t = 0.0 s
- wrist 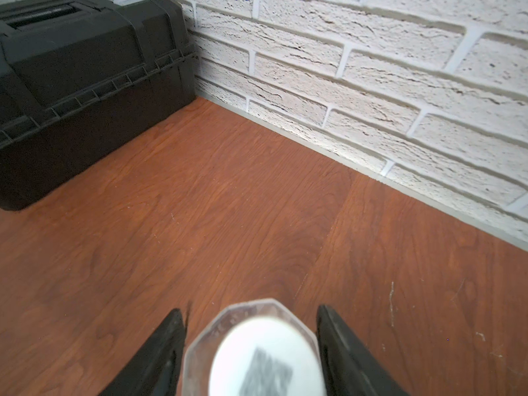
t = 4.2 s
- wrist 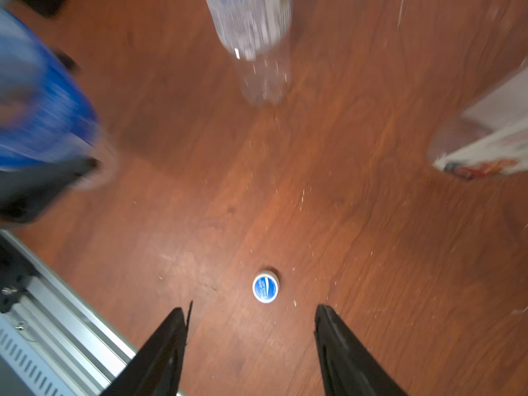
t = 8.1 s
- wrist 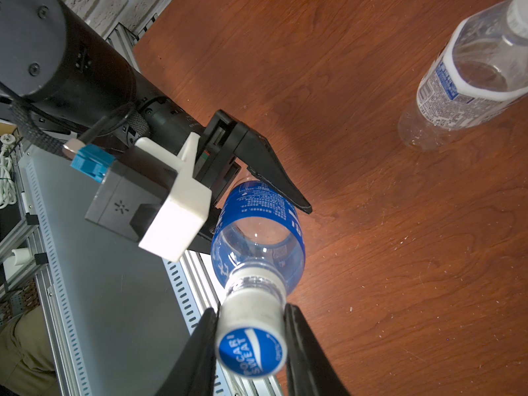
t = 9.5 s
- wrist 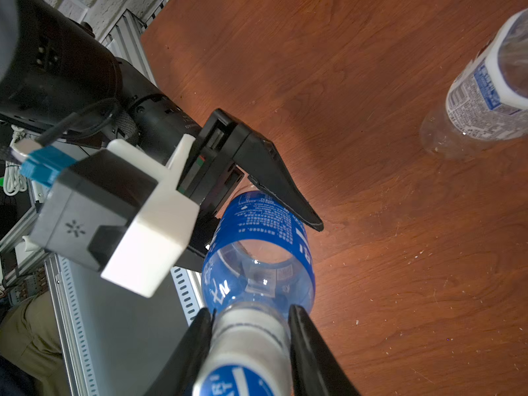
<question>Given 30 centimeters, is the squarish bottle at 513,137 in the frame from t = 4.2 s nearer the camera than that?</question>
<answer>yes</answer>
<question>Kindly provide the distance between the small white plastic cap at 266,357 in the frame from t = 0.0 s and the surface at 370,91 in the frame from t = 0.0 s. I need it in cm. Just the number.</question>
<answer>37</answer>
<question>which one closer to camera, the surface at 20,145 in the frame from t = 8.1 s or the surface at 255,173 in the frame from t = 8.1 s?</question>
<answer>surface at 255,173 in the frame from t = 8.1 s</answer>
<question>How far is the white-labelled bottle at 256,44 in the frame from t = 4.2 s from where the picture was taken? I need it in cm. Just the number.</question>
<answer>18</answer>
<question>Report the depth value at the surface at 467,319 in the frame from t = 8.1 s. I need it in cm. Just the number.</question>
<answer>29</answer>
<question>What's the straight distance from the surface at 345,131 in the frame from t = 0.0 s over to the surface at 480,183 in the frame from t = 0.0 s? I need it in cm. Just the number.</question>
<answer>21</answer>
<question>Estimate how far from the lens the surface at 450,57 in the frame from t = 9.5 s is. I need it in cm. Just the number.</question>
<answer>28</answer>
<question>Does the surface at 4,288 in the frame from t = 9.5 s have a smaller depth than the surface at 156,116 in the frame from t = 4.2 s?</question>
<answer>no</answer>
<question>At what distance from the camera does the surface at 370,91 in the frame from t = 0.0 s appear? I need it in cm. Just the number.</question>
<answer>35</answer>
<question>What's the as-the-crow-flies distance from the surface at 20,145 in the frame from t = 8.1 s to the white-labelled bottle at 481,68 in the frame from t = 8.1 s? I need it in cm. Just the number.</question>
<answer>102</answer>
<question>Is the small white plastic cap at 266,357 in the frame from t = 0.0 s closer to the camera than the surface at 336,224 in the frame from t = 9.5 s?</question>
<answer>yes</answer>
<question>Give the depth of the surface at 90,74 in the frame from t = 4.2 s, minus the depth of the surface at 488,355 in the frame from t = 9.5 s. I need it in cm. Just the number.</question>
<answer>6</answer>
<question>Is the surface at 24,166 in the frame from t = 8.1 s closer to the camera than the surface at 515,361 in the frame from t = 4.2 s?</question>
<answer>no</answer>
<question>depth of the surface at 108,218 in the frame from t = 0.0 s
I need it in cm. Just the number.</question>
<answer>32</answer>
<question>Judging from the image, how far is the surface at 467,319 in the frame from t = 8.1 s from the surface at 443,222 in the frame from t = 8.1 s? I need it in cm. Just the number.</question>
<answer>11</answer>
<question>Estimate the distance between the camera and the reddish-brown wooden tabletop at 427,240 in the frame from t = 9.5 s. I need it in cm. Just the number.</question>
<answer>29</answer>
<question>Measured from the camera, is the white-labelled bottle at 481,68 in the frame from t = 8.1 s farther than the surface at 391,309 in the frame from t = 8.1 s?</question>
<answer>no</answer>
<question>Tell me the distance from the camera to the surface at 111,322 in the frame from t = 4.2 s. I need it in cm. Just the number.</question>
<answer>29</answer>
